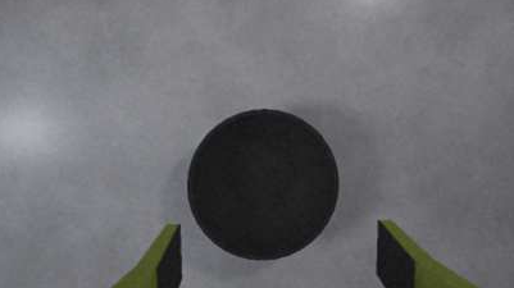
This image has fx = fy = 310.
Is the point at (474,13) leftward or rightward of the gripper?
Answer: right
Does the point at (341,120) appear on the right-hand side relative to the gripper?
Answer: yes
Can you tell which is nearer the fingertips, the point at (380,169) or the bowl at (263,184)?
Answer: the bowl
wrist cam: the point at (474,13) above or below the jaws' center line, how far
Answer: up: 12.3cm
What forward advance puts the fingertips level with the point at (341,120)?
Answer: 12.0cm
